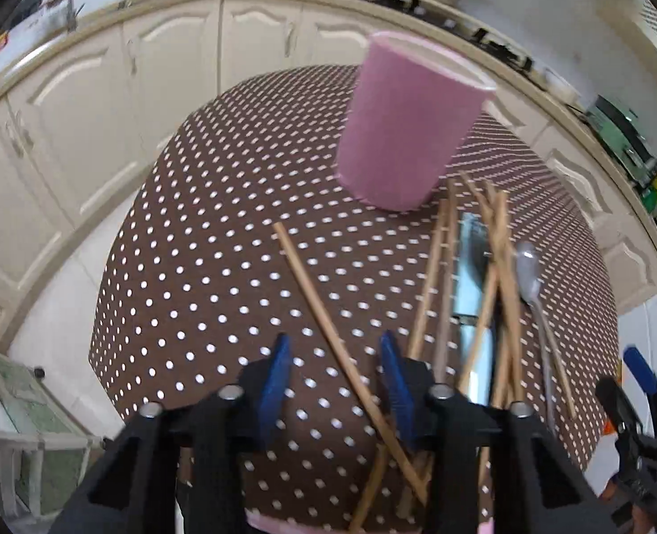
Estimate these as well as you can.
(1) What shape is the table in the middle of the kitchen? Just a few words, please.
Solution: round
(2) distance camera the single chopstick near <318, 302>
Solution: 0.135 meters
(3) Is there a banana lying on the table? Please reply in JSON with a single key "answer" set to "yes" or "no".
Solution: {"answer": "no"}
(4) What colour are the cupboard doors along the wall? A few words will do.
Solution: cream or off-white
